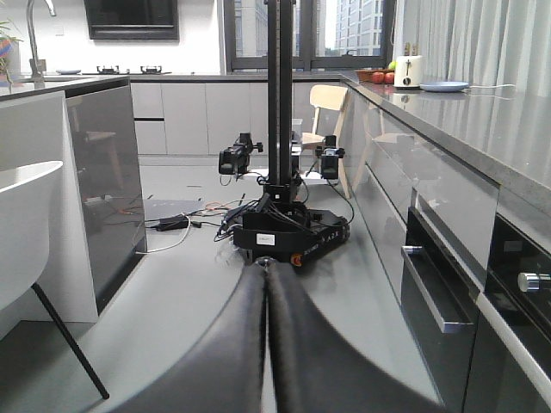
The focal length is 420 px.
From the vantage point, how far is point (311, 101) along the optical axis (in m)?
3.182

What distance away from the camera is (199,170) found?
386.0cm

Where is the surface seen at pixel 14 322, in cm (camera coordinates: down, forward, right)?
(53.8, 170.9, -100.2)

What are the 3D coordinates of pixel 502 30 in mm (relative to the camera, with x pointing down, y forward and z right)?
(-791, 2156, 1190)

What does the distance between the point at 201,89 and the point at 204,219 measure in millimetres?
1510

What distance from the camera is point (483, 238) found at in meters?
0.863

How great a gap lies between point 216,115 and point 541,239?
133.11 inches

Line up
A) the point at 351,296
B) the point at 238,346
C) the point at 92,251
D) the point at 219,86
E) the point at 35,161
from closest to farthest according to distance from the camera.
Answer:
the point at 238,346 → the point at 35,161 → the point at 92,251 → the point at 351,296 → the point at 219,86

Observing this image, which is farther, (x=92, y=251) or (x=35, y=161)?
(x=92, y=251)

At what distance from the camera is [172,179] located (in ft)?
11.921

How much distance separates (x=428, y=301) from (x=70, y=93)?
1.348 metres

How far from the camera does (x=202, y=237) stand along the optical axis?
2.477 meters

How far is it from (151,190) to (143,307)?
1.640 m

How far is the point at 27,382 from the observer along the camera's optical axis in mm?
1411

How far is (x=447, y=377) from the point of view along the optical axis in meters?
1.117

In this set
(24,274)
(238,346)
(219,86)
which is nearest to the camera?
(238,346)

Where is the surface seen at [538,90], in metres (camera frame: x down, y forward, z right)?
(-0.416, 1.841, 1.172)

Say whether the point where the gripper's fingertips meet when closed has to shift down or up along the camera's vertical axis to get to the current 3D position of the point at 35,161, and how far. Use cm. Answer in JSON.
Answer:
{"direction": "up", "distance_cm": 11.7}

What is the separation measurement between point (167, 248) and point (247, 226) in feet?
1.715

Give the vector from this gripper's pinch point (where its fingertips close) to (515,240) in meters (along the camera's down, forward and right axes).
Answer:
(0.061, 0.619, 0.430)

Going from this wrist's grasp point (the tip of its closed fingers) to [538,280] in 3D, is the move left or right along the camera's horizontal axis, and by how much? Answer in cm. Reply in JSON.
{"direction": "right", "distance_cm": 42.6}

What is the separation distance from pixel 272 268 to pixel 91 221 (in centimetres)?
171.6

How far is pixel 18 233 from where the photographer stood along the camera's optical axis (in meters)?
0.966

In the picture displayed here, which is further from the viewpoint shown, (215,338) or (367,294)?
(367,294)

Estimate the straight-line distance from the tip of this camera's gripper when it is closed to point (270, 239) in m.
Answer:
1.794

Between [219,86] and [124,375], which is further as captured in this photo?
[219,86]

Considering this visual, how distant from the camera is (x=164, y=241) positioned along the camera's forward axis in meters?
2.432
